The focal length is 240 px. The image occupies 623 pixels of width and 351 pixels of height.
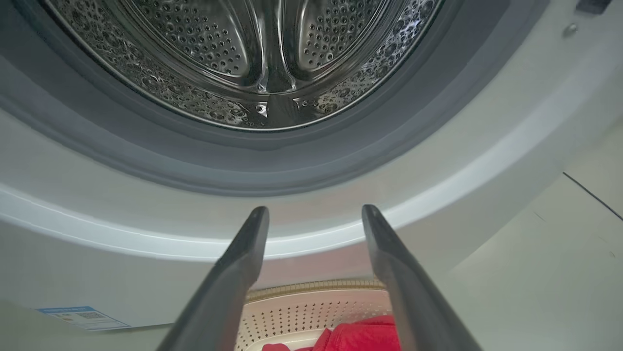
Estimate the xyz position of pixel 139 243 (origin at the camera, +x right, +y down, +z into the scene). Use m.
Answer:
(-0.145, 0.062, 0.199)

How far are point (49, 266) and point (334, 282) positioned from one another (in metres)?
0.28

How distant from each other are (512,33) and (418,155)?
9.6 centimetres

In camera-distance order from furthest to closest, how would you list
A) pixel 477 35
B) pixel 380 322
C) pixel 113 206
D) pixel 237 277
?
pixel 380 322 > pixel 113 206 > pixel 477 35 > pixel 237 277

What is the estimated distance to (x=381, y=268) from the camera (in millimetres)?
76

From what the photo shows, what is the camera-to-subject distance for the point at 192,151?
7.04 inches

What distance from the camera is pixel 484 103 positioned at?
0.17 meters

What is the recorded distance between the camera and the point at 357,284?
0.29m

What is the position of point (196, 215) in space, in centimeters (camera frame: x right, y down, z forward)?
(-10.0, 3.9, 20.8)

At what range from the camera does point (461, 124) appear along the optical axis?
0.584ft

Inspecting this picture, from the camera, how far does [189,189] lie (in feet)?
0.61

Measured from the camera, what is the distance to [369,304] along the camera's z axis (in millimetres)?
307

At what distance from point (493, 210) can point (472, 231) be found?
39mm

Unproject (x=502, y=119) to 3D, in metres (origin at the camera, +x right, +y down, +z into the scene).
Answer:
(0.143, -0.038, 0.177)

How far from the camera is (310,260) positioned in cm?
24.4

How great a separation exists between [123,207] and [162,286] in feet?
0.35

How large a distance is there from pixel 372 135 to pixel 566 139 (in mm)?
158

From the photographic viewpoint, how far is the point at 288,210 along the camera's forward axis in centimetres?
21.8

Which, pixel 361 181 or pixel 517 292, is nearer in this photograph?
pixel 361 181

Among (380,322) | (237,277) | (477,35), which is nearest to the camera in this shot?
(237,277)

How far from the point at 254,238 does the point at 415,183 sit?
0.17 m

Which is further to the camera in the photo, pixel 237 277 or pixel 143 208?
pixel 143 208
